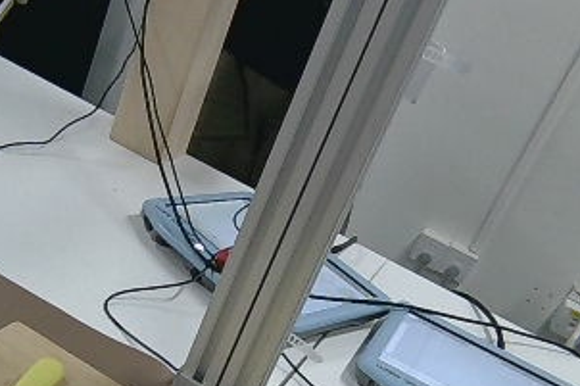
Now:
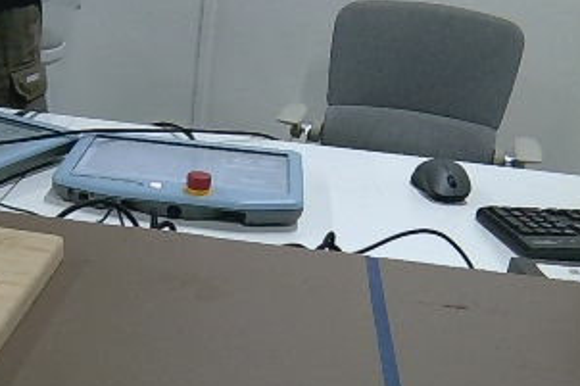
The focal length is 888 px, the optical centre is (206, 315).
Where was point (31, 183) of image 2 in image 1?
[332, 347]
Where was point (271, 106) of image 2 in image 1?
[565, 249]
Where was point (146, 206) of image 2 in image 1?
out of view
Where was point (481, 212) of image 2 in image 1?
out of view
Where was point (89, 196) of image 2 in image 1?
out of view
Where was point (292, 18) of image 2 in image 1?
out of view
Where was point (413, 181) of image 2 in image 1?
out of view
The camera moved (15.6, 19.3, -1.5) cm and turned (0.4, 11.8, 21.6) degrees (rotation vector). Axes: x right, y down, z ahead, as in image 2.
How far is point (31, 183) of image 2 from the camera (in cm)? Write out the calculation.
In image 1: (332, 347)
Lens distortion: small
Corrected for the turn = (332, 347) rotated by (-0.4, -11.8, -21.6) degrees = (157, 339)
Shift in y = 339 - 183 = 156 px
Pixels from centre = 339 - 315 = 24 px
Depth = (focal length * move down - pixels from centre * move ahead) / shift = (888 * 19.3 - 24 * (-1.5)) / 156 = (17138.4 - (-36)) / 156 = 17174.4 / 156 = 110.1 cm
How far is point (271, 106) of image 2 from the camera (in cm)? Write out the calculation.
In image 1: (565, 249)
Lens distortion: small
Corrected for the turn = (565, 249) rotated by (-0.4, -11.8, -21.6) degrees = (325, 171)
Shift in y = 171 - 106 = 65 px
Pixels from centre = 171 - 315 = -144 px
Depth = (focal length * move down - pixels from centre * move ahead) / shift = (888 * 19.3 - (-144) * (-1.5)) / 65 = (17138.4 - 216) / 65 = 16922.4 / 65 = 260.3 cm
